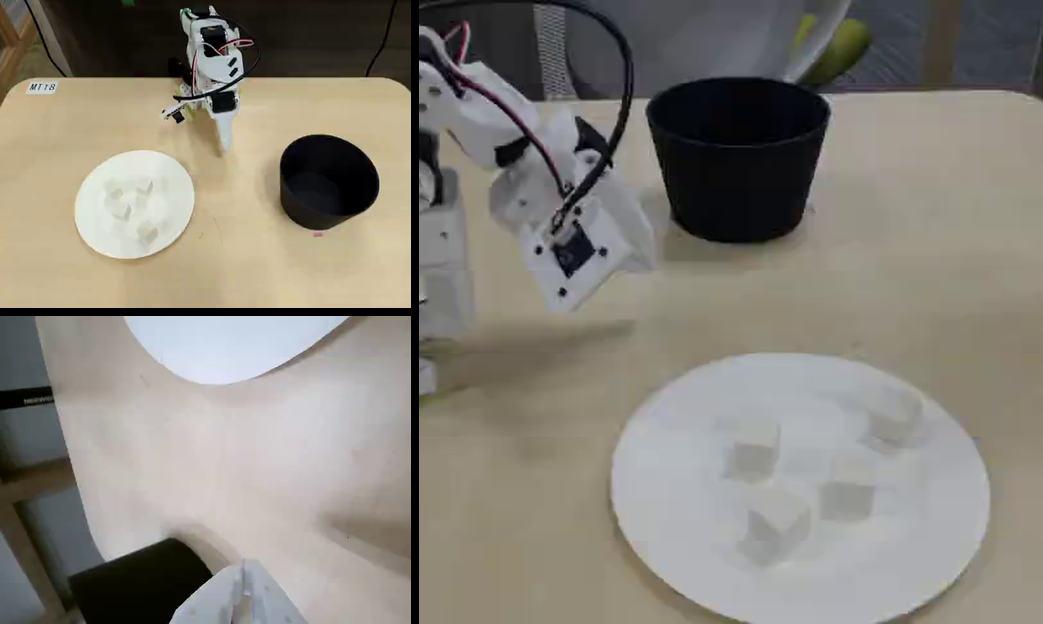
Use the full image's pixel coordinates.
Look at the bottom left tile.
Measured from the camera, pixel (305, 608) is 14cm away.
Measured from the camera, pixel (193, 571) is 19cm away.
